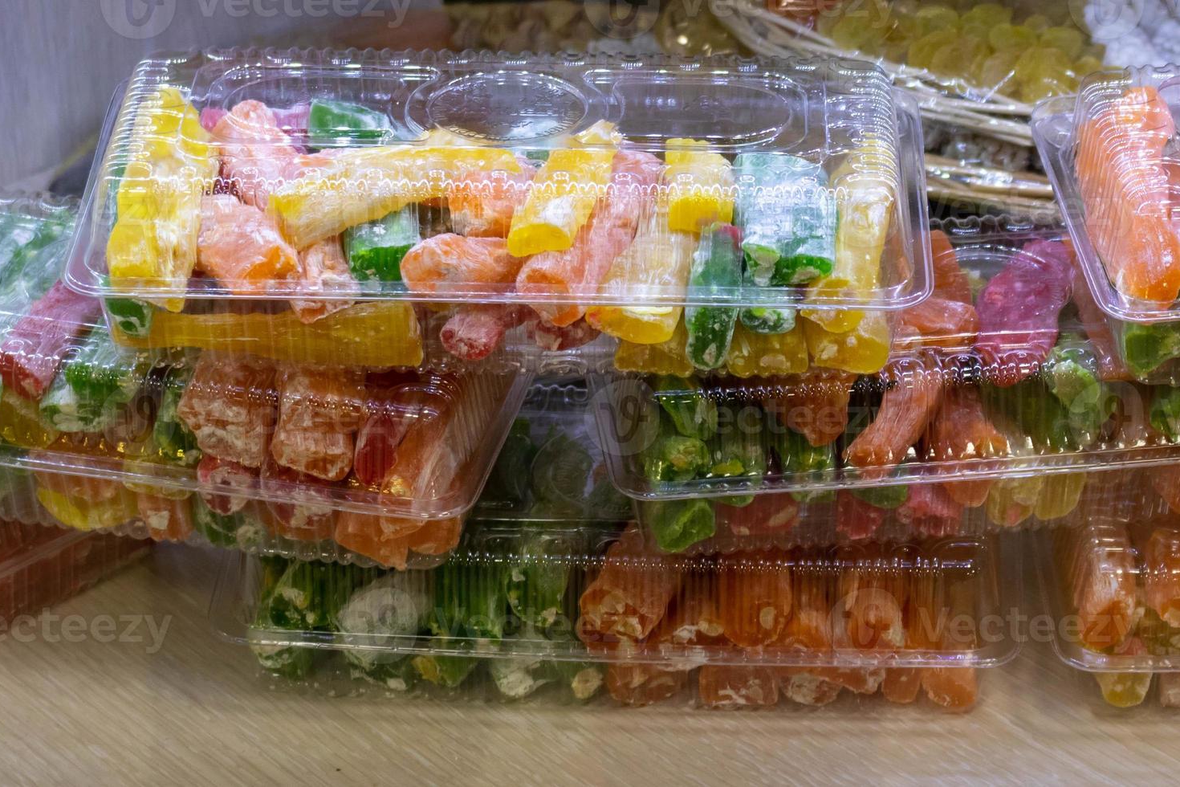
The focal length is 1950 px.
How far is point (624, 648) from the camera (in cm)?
48.3
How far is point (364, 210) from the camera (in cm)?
42.5
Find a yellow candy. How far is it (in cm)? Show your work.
Position in the image: (295, 335)
Opposite edges: (117, 333), (419, 337)
Size in the image = √((419 - 117)² + (337 - 333)²) = 302 px
Physical size ≈ 6.6 cm
Distance from the camera = focal length × physical size / size in the image = 1950 × 6.6 / 302 = 42.6 cm
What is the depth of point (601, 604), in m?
0.48
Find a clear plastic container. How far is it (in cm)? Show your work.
Position in the image: (506, 191)
Opposite edges: (95, 191), (924, 191)
Size in the image = 924 - 95 = 829 px
Physical size ≈ 18.3 cm
Distance from the camera = focal length × physical size / size in the image = 1950 × 18.3 / 829 = 43.0 cm
